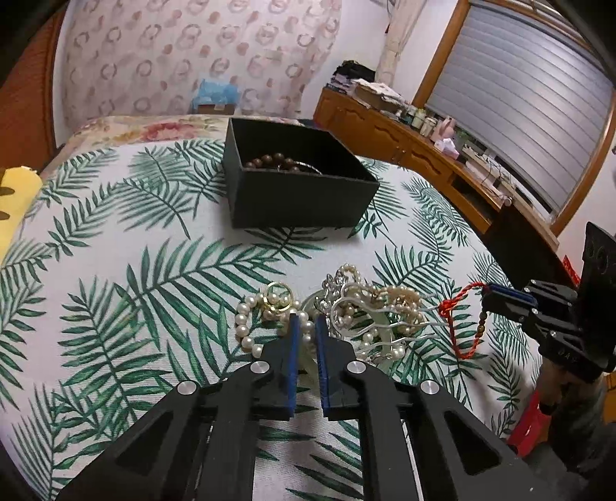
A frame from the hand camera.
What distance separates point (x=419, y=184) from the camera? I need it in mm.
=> 424
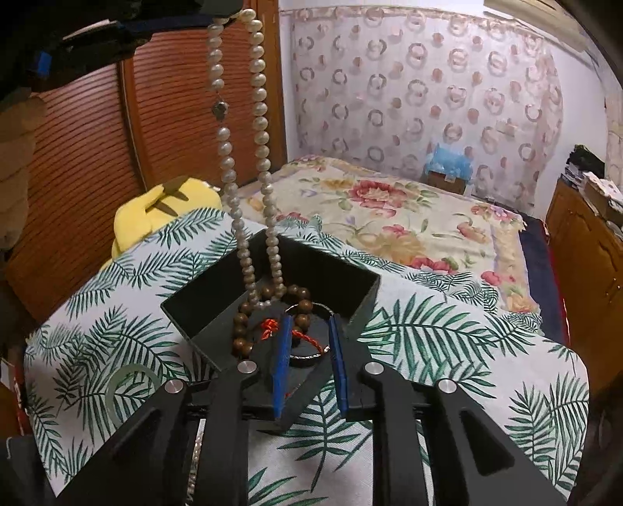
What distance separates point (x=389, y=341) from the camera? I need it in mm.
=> 196
